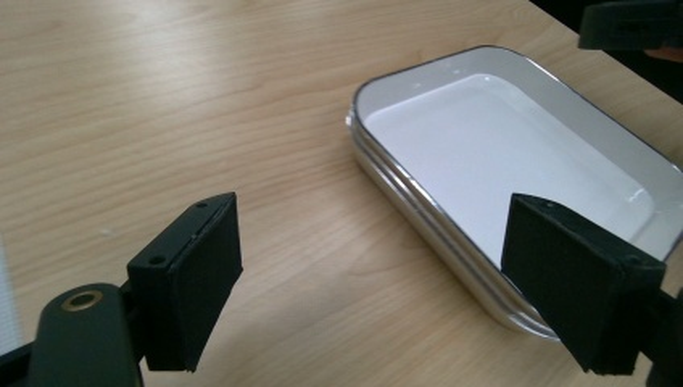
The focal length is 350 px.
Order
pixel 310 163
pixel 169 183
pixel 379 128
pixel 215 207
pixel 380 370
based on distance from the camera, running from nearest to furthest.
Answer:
pixel 215 207 → pixel 380 370 → pixel 169 183 → pixel 310 163 → pixel 379 128

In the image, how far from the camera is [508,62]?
0.24 m

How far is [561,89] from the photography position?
0.23 m

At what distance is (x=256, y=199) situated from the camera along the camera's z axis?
0.556ft

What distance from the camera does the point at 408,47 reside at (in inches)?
10.84

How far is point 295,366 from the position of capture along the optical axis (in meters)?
0.13

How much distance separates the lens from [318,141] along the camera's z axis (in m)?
0.20

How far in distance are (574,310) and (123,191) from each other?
0.568ft

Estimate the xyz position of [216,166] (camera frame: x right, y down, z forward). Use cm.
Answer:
(-6.3, -1.4, 17.6)

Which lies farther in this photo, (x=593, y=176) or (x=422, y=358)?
(x=593, y=176)

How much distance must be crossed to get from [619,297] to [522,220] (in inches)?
1.16

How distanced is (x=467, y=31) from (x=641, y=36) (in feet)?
0.47

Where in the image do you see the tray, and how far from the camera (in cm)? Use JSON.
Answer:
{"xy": [498, 152], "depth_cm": 21.7}

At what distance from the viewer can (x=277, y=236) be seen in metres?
0.16

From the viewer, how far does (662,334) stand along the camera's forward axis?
0.06 m

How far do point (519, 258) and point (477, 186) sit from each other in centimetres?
11.2

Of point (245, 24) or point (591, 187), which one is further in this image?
point (245, 24)

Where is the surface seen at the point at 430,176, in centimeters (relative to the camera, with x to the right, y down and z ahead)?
(5.0, -1.0, 19.6)
